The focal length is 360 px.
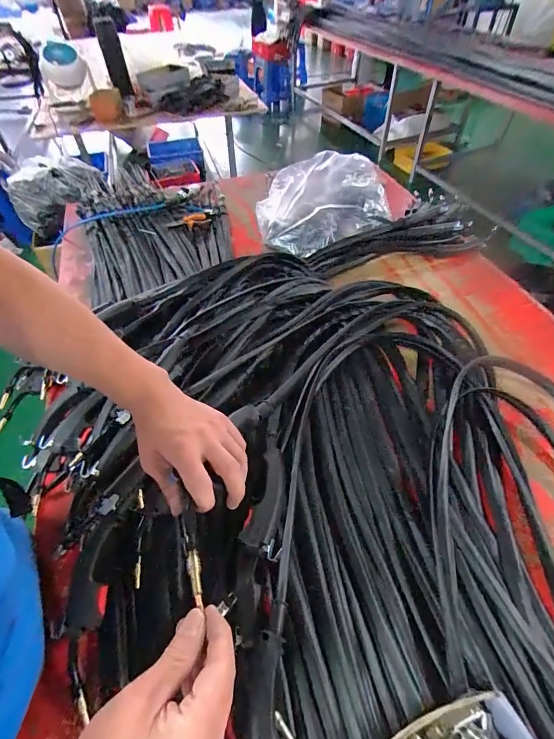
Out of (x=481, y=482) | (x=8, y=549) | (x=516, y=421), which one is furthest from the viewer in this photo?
(x=516, y=421)

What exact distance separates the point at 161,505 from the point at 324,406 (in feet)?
1.12

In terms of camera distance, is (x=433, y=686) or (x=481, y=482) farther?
(x=481, y=482)

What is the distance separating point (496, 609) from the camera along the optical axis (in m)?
0.51

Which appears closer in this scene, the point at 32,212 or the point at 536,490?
the point at 536,490

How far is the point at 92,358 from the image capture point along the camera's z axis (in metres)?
0.40

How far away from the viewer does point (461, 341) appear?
2.656 ft

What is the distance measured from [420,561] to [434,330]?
0.50 meters

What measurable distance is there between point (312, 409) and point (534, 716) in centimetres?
50.0

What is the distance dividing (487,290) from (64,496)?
1094mm

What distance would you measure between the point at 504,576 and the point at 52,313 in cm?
69.3

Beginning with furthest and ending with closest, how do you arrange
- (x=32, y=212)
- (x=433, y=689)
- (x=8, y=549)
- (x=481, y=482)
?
(x=32, y=212) → (x=481, y=482) → (x=433, y=689) → (x=8, y=549)

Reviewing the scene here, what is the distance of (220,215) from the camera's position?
122.8 centimetres

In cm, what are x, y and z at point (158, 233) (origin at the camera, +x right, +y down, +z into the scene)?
(-36.2, -41.6, 110.4)

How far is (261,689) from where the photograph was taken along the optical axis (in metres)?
0.42

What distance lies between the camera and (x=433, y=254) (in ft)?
3.56

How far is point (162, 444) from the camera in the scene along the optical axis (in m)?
0.38

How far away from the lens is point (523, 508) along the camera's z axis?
0.62 m

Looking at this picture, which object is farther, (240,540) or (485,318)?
(485,318)

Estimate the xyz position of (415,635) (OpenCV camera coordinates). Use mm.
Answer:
(195, 375, 509)

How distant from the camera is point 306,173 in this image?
113.8 cm

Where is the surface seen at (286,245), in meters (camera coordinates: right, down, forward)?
(0.029, -0.370, 1.083)

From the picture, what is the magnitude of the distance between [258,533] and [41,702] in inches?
13.31
